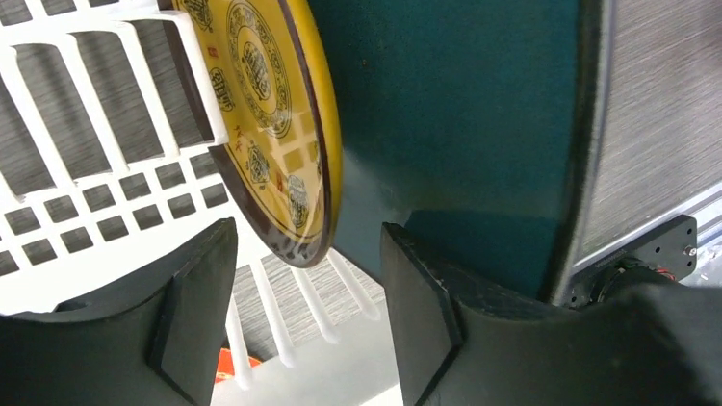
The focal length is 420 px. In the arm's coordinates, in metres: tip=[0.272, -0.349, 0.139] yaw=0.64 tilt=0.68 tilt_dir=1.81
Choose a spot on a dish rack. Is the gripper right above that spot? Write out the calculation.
Dish rack: pixel (12, 256)
Spot straight below the gripper: (304, 227)
Offset right in the picture ≈ -0.133 m
Offset up in the picture ≈ -0.044 m
Picture right, in the arm's axes = (cos(yaw), sin(yaw)) = (cos(0.64), sin(0.64)) = (0.802, 0.597)
Picture up, in the arm's axes = (-sin(yaw), cos(yaw)) = (-0.597, 0.802)
Move = offset right * picture right + offset up * picture up = -0.133 * (0.802, 0.597) + (-0.044) * (-0.597, 0.802) = (-0.080, -0.115) m
Target = tip + move = (0.272, -0.349) + (-0.080, -0.115) = (0.192, -0.464) m
Length of the move = sqrt((-0.080)^2 + (-0.115)^2) = 0.140 m
Lined up (within 0.02 m)? 0.140 >= 0.02, so no
